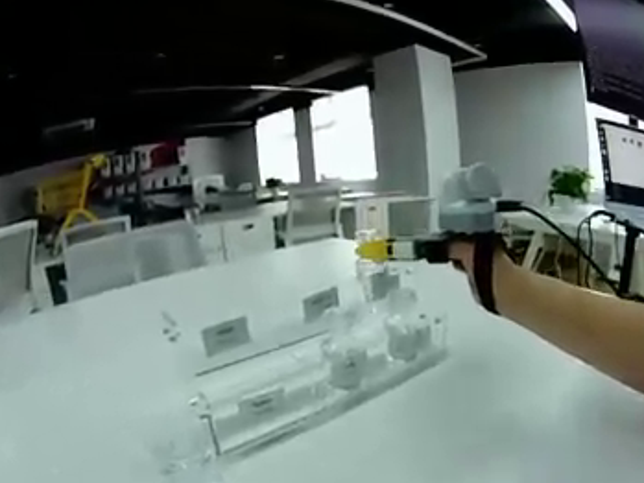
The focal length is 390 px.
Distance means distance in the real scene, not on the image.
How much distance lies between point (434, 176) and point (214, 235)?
2.893 meters

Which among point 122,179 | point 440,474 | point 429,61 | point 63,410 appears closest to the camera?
point 440,474

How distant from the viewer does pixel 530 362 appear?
0.464 metres

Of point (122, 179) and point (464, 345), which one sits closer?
point (464, 345)

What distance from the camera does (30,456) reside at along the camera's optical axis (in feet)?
0.968

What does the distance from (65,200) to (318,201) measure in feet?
6.325

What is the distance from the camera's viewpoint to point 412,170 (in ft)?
15.052

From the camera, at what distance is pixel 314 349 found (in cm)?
41.5

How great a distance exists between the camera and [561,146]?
4.220 meters

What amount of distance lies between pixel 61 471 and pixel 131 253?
91.6 centimetres

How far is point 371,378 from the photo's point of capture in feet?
1.429

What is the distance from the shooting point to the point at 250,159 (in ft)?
20.046

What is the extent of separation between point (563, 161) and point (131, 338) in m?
5.118

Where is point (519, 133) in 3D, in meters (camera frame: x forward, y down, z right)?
(4.640, -1.559, 2.608)

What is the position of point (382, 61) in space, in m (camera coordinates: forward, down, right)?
(4.605, -2.334, 0.789)

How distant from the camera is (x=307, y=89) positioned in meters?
5.719

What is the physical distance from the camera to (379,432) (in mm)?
348

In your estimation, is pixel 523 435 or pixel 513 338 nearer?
pixel 523 435

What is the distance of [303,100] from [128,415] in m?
6.208

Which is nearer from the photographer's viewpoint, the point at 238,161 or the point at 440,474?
the point at 440,474

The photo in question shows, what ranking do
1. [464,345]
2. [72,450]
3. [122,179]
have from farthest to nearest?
[122,179] → [464,345] → [72,450]

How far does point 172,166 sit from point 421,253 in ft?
18.929

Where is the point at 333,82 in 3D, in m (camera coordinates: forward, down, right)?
(5.598, -2.441, 0.197)
